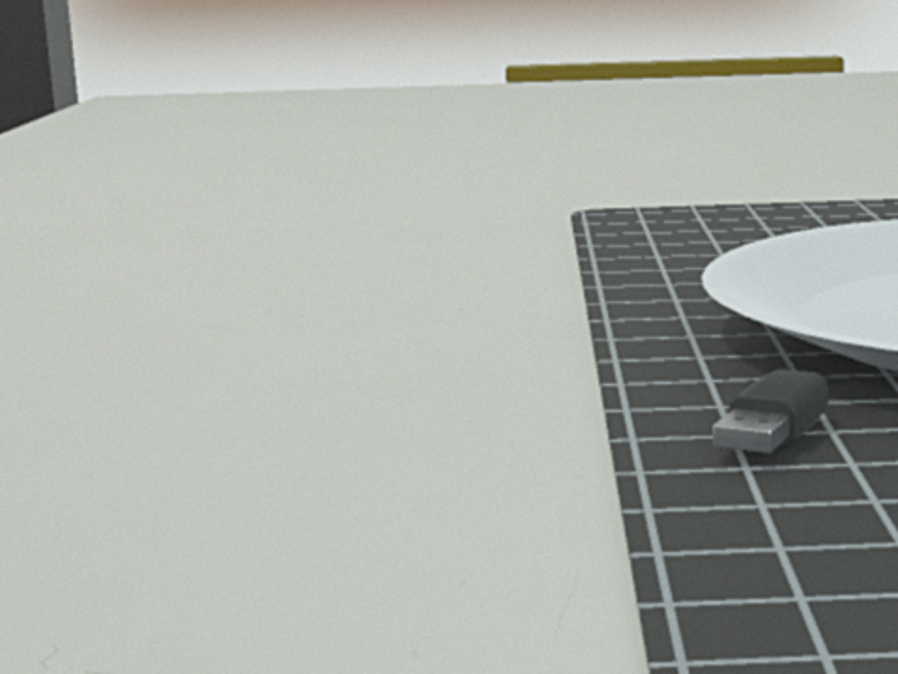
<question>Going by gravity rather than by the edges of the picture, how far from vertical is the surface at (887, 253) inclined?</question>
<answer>approx. 64 degrees</answer>
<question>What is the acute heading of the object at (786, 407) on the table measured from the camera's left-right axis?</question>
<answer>approx. 59 degrees</answer>
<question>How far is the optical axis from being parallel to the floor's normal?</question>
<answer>approx. 76 degrees</answer>
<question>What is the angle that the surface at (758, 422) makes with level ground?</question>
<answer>approx. 2 degrees</answer>
